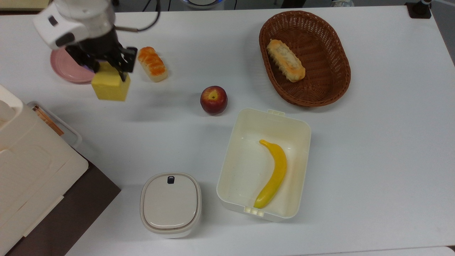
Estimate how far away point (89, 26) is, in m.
0.52
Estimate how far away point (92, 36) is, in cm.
54.3
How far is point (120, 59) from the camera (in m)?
0.67
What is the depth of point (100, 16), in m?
0.52
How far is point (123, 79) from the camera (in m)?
0.71
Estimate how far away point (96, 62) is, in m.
0.69
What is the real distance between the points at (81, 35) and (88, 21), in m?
0.03
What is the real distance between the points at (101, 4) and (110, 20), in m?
0.04
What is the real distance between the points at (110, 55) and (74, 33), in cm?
11.6
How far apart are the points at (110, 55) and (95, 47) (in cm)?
5.8
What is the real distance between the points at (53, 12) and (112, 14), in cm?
9.0
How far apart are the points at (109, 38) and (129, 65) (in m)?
0.09
